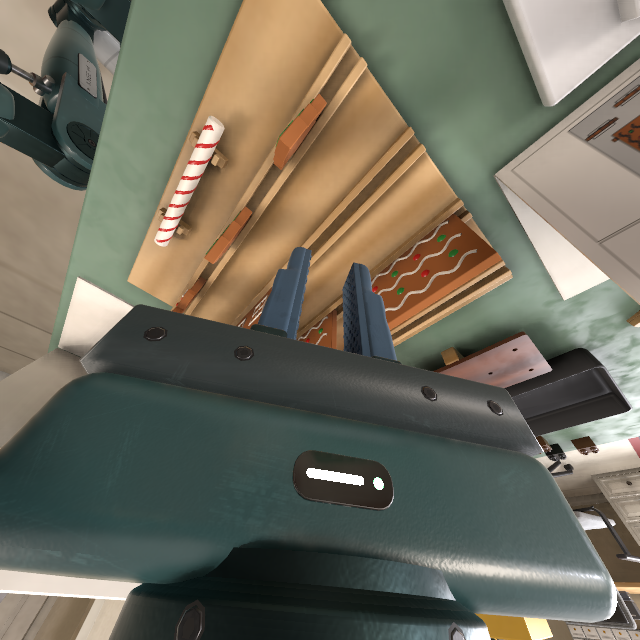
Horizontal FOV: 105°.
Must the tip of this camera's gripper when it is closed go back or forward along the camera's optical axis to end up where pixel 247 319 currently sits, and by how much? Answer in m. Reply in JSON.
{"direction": "forward", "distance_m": 0.146}

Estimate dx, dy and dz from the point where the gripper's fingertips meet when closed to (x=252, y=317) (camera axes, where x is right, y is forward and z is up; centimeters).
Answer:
(-8.2, 12.9, -2.8)

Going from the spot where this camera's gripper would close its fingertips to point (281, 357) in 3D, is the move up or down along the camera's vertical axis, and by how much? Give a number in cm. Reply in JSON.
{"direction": "down", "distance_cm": 4.0}

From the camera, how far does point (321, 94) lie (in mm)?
180

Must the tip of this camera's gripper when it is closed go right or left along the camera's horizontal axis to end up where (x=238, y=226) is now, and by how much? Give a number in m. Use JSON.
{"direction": "left", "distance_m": 0.075}

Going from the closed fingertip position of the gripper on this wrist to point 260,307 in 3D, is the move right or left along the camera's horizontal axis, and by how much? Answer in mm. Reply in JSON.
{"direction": "left", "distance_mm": 71}

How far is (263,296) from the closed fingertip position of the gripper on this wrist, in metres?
0.166

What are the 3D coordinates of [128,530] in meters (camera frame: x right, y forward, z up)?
(-0.026, 0.033, -0.029)

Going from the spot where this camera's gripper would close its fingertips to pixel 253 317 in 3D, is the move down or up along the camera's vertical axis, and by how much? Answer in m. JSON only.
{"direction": "down", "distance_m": 0.028}

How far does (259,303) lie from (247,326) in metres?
0.032

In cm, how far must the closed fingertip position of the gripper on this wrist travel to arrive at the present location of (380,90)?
14.4

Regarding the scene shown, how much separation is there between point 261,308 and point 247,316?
48 millimetres

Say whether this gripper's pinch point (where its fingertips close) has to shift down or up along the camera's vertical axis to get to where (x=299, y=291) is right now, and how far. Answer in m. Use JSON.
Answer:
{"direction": "down", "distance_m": 0.018}

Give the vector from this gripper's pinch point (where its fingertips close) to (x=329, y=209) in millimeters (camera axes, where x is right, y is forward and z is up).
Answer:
(4, 83, 75)

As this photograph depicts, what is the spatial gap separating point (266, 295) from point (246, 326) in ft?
0.141

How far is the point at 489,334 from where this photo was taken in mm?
337

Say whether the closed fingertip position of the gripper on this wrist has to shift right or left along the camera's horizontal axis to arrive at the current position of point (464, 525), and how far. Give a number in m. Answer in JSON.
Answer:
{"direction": "right", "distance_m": 0.021}

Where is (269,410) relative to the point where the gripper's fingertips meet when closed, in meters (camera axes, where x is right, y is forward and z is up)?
(-0.015, -0.099, -0.050)

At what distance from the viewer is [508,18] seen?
15.8 centimetres

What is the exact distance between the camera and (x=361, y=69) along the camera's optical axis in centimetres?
16.5
